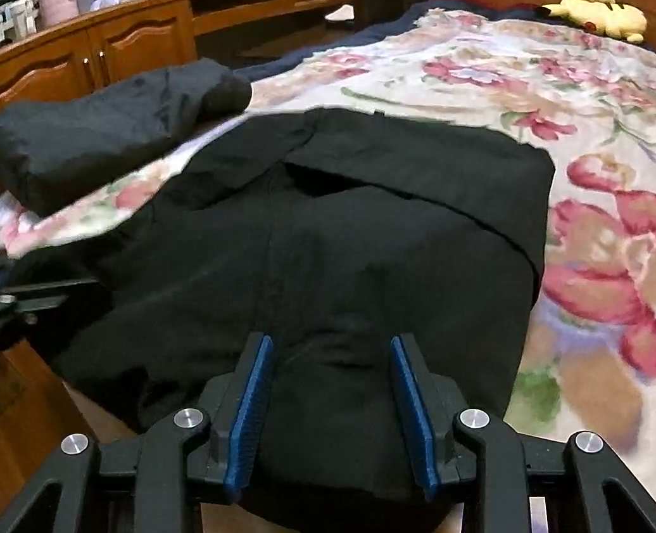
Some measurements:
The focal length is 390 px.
Given the spot at pixel (564, 102) and the spot at pixel (70, 176), return the one farther from the camera.
[A] the spot at pixel (564, 102)
[B] the spot at pixel (70, 176)
Answer: A
Measure how far the spot at pixel (13, 217) and the spot at pixel (564, 102) are from each other.
[A] 39.4 cm
[B] 182.8 cm
[C] 84.8 cm
Answer: C
The spot at pixel (485, 63) is how far from the camera?
[A] 186.2 cm
[B] 118.0 cm
[C] 74.8 cm
[D] 293.9 cm
Answer: C
Say whether the spot at pixel (194, 11) is located less than 82 cm from the camera that shot this.
[A] Yes
[B] No
Answer: B
What distance is the spot at pixel (53, 360) from the camera at?
[A] 5.4 cm
[B] 3.4 cm
[C] 8.6 cm
[D] 13.7 cm
Answer: D
More than 90 cm between the camera and the spot at pixel (13, 217)?
[A] No
[B] Yes
Answer: A
Camera distance of the spot at pixel (86, 351)?
[A] 13.9 cm
[B] 25.7 cm
Answer: A
